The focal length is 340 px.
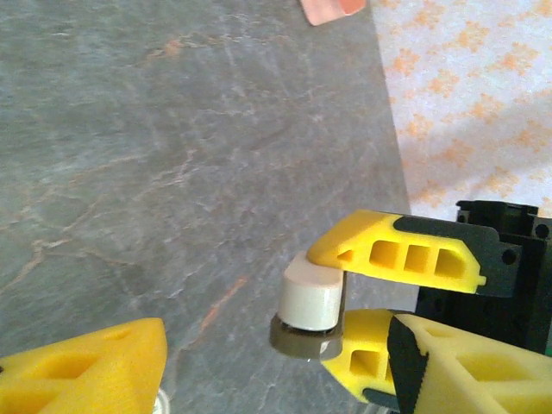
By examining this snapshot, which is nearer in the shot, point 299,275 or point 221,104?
point 299,275

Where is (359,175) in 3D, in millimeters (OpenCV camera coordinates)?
(122, -45, 474)

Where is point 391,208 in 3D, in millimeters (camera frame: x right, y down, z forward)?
(202, 1, 575)

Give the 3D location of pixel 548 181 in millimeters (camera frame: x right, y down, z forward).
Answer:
(494, -47, 601)

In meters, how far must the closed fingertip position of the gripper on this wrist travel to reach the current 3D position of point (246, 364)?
0.163

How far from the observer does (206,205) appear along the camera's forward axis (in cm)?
23.0

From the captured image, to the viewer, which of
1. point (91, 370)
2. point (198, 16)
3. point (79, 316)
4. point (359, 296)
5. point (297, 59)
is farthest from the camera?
point (359, 296)

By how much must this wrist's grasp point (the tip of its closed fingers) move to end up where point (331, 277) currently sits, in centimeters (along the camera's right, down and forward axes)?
(2.1, -0.9, 3.0)

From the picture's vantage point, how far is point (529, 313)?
125 millimetres

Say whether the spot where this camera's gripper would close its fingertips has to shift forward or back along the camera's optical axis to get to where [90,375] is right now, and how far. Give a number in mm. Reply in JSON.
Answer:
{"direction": "back", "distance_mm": 31}

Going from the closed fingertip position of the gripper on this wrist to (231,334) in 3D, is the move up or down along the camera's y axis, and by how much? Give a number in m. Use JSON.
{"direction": "down", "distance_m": 0.052}

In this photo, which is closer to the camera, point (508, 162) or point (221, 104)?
point (221, 104)

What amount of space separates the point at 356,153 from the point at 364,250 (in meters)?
0.371

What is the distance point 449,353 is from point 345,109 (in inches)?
17.43

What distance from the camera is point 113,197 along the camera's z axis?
0.581 feet

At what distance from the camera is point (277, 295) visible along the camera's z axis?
10.99 inches

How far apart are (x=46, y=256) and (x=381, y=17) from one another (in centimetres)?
80.7

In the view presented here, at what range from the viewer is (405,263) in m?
0.137

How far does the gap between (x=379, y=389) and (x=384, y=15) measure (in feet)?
2.625

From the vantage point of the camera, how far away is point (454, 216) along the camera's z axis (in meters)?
0.692

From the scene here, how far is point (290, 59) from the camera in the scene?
0.362m

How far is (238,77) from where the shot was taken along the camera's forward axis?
0.281 m

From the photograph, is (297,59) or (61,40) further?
(297,59)

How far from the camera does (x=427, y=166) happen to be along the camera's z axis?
71.2cm

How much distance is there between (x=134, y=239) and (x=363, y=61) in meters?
0.531

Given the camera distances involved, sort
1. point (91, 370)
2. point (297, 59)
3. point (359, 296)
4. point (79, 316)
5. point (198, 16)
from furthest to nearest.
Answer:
point (359, 296) > point (297, 59) > point (198, 16) > point (79, 316) > point (91, 370)

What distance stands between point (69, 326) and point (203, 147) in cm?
13.5
